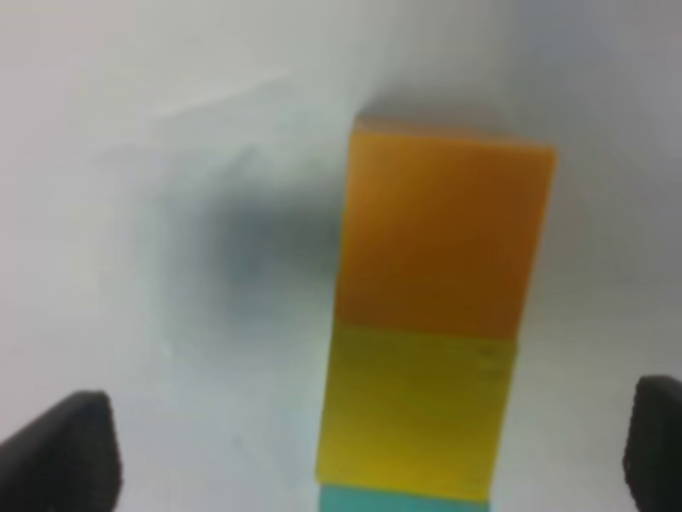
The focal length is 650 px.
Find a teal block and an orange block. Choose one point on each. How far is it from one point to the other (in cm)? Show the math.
Teal block: pixel (330, 493), depth ~ 14.3 cm
Orange block: pixel (443, 216), depth ~ 13.0 cm
Offset in the image plane ~ 6.4 cm
Depth offset = 14.3 - 13.0 = 1.3 cm
Straight-line distance = sqrt(offset in the image plane**2 + depth offset**2) = sqrt(6.4**2 + 1.3**2) = 6.5 cm
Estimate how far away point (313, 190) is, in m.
0.168
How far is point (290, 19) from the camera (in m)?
0.158
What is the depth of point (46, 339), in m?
0.181
